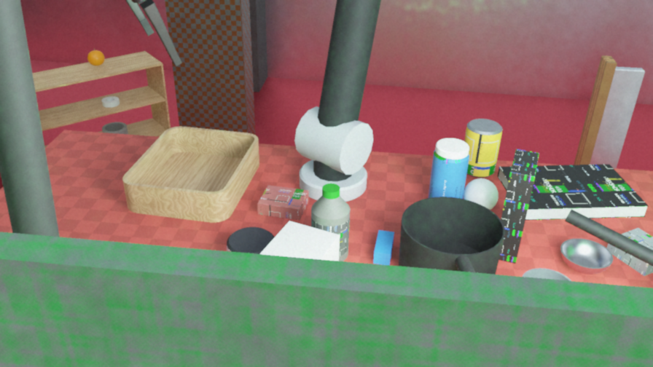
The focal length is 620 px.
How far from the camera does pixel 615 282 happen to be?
3.478ft

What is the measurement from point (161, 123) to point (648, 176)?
1.899 meters

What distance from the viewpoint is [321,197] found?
1.053 metres

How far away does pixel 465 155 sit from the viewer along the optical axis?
3.843 feet

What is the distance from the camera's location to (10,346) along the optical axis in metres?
0.320

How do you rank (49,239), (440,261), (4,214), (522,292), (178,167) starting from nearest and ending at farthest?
(522,292) < (49,239) < (440,261) < (4,214) < (178,167)

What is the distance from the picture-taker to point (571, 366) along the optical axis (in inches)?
11.11

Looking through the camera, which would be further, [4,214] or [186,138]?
[186,138]

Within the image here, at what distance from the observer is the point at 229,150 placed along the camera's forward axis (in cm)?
140.0

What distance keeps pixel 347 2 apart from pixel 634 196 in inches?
27.16

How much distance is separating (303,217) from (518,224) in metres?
0.401

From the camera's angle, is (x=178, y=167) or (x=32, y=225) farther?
(x=178, y=167)

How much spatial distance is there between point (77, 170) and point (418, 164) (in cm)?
74.8

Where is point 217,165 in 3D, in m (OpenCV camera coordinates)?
(-0.240, -0.039, 1.373)

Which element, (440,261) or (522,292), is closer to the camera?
(522,292)

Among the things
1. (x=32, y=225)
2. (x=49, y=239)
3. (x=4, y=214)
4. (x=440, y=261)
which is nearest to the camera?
(x=49, y=239)

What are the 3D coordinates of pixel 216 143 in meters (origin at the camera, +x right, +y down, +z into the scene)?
(-0.248, -0.089, 1.398)

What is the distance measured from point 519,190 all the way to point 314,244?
1.148 feet

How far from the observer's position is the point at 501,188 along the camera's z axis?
4.319 feet

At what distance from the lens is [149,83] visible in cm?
259.5

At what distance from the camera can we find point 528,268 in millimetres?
1090

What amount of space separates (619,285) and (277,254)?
0.739 meters

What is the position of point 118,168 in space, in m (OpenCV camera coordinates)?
(-0.454, -0.033, 1.361)
